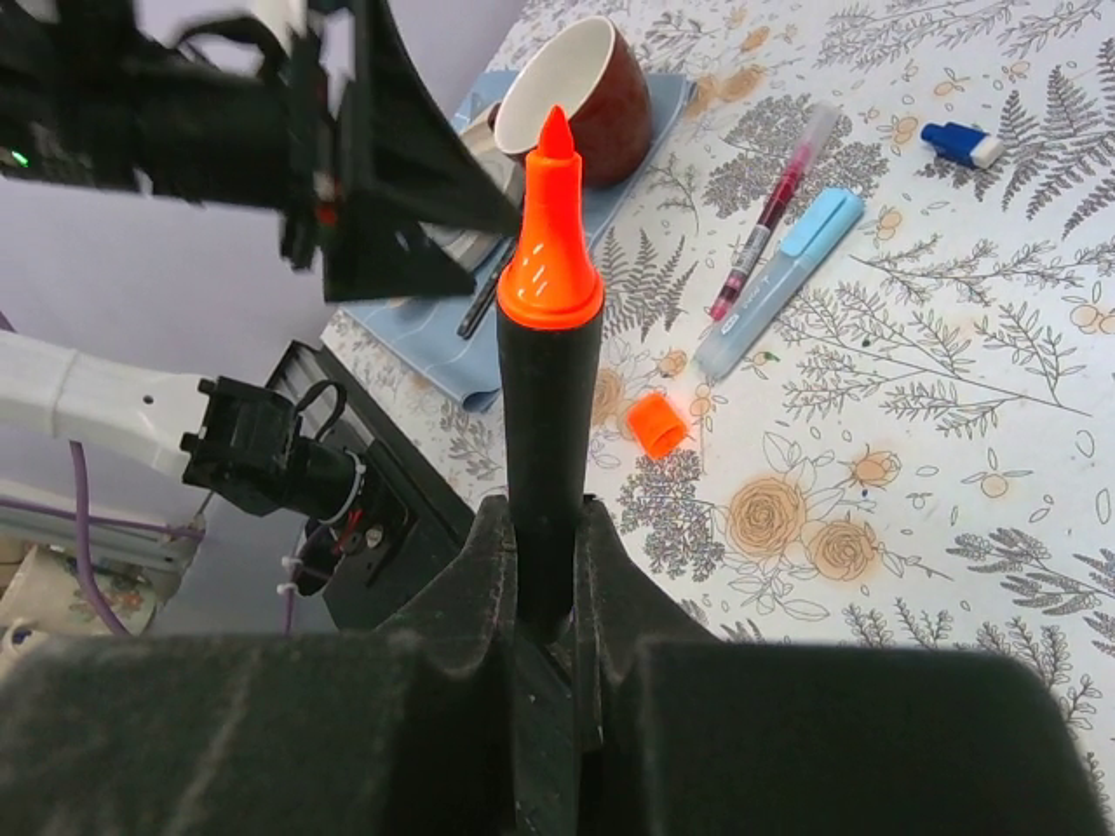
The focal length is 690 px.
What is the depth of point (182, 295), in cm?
74.1
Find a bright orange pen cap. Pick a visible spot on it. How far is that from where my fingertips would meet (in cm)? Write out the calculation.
Where the fingertips would meet: at (551, 514), depth ≈ 14.9 cm
Bright orange pen cap: at (551, 286), depth ≈ 9.6 cm
Ahead = object depth − fingertip depth = 9.6 − 14.9 = -5.3 cm
Right of the fingertips ≈ 0.0 cm
Down from the fingertips ≈ -3.9 cm
Total distance = √(ahead² + right² + down²) = √((-5.3)² + 0.0² + (-3.9)²) = 6.6 cm
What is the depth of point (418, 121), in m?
0.292
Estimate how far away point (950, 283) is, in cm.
31.1
